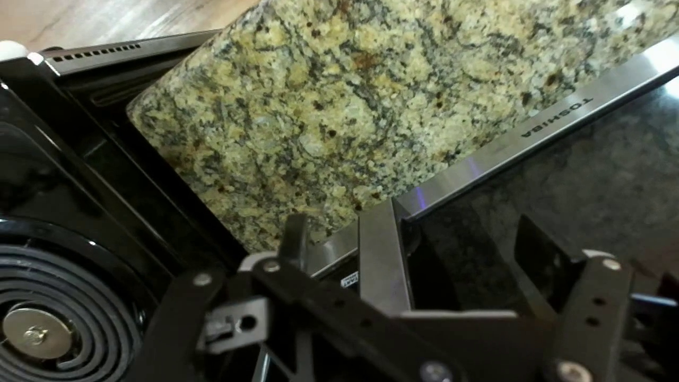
how far away is the spot at (171,340) from the camera in this shot
Round it. Tell me briefly.
9 centimeters from the camera.
dist the spot at (581,94) to the spot at (406,152)? Round it. Tell me briefly.
About 15 centimeters.
Give me the range from the camera to the spot at (192,156). Round it. Tell me briefly.
35 centimeters.
So how far away from us is the spot at (360,83) in this picture? Round it. Tell me briefly.
32 centimeters from the camera.
If I'm looking through this camera, how far away is the spot at (581,94)? Round it. Answer in a sentence.
The depth is 32 centimeters.
From the camera's point of view, is the spot at (468,98) more than 15 centimeters away? (Y/N)
Y
